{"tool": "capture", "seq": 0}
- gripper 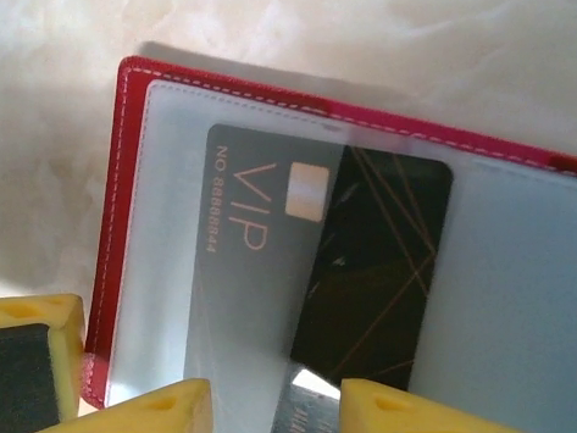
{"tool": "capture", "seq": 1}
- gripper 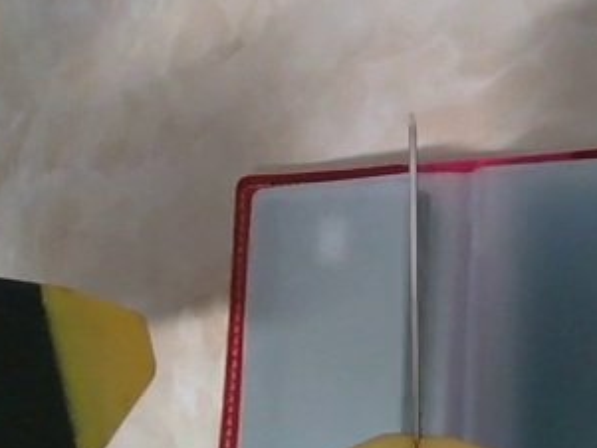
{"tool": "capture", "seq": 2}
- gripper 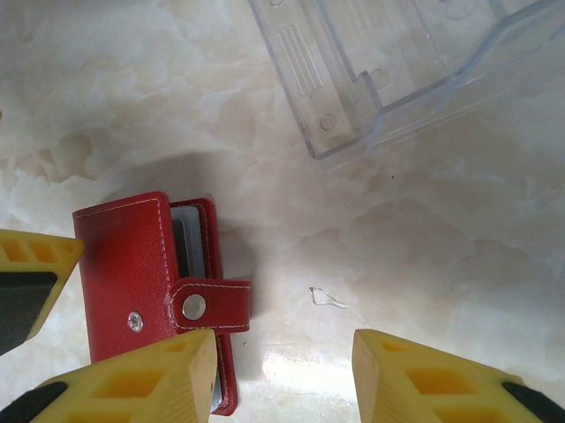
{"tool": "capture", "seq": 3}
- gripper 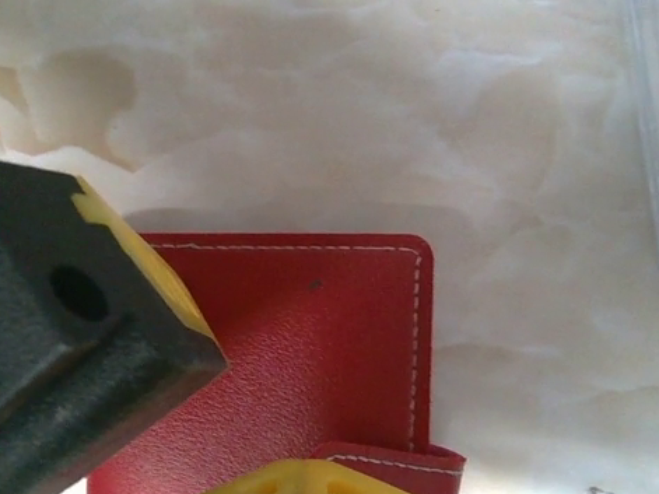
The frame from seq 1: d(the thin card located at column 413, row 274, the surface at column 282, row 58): 8.2 centimetres
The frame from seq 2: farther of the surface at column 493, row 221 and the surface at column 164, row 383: the surface at column 493, row 221
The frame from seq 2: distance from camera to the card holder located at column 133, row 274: 14.3 centimetres
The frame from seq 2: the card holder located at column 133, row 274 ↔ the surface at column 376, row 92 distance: 12.5 centimetres
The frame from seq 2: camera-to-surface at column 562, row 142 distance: 12.3 centimetres
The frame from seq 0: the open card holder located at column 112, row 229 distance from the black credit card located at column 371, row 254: 7.4 centimetres
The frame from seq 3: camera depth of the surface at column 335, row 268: 11.6 centimetres
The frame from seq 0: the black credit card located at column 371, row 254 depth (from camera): 10.0 centimetres
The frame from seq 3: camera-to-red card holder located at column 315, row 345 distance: 11.6 centimetres
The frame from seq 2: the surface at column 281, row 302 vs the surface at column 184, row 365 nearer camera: the surface at column 184, row 365
